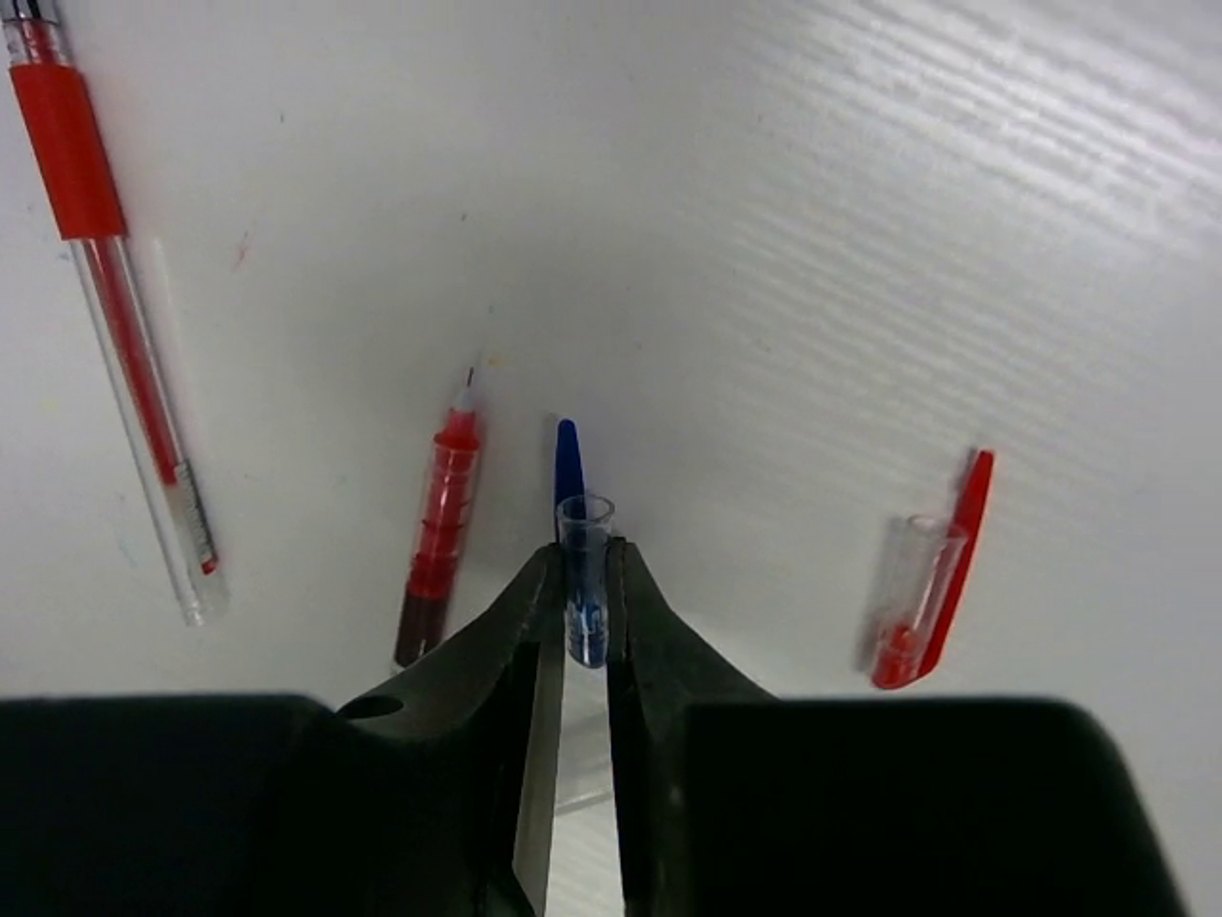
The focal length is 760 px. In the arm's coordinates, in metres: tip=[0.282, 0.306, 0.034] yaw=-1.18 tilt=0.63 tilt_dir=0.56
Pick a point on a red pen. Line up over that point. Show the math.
Red pen: at (52, 96)
Where the gripper would land: (588, 561)
Offset right in the picture ~ -0.093 m
Offset up in the picture ~ 0.087 m
Picture right, in the arm's axes = (cos(yaw), sin(yaw)) = (cos(-1.18), sin(-1.18)) = (0.381, -0.925)
Picture up, in the arm's axes = (-sin(yaw), cos(yaw)) = (0.925, 0.381)
Move = offset right * picture right + offset up * picture up = -0.093 * (0.381, -0.925) + 0.087 * (0.925, 0.381) = (0.045, 0.119) m
Goal = tip + move = (0.282, 0.306) + (0.045, 0.119) = (0.327, 0.425) m
Length of the move = sqrt(0.045**2 + 0.119**2) = 0.127 m
Lined up before the move (within 0.02 m)? 0.127 >= 0.02, so no
